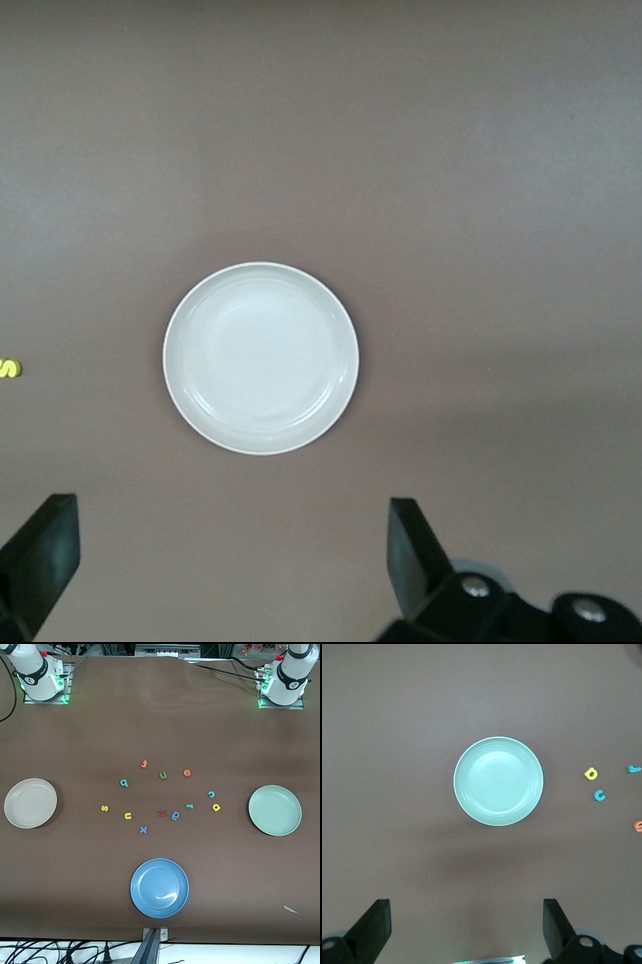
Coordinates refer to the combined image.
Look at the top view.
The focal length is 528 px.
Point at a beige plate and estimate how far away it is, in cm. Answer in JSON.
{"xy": [260, 357], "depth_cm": 55.2}
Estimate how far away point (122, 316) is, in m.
0.56
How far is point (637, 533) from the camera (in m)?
0.56
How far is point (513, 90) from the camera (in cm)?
51.6
